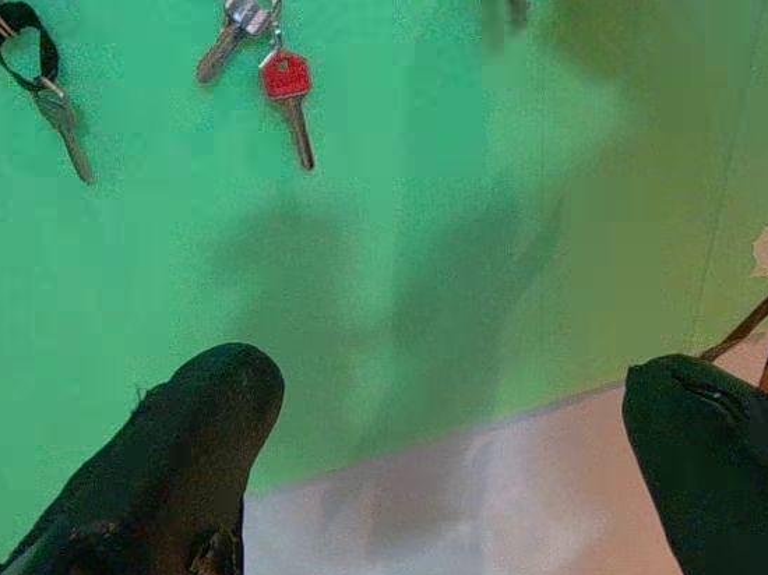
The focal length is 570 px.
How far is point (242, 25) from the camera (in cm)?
21.5
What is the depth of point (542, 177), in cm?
29.3
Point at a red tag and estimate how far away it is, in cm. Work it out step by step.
Position in the image: (285, 76)
Endpoints: (263, 77), (308, 68)
Size in pixels = √((308 - 263)² + (77 - 68)²) = 46 px
Physical size ≈ 1.9 cm
Depth = focal length × physical size / size in pixels = 570 × 1.9 / 46 = 23.5 cm
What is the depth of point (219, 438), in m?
0.077
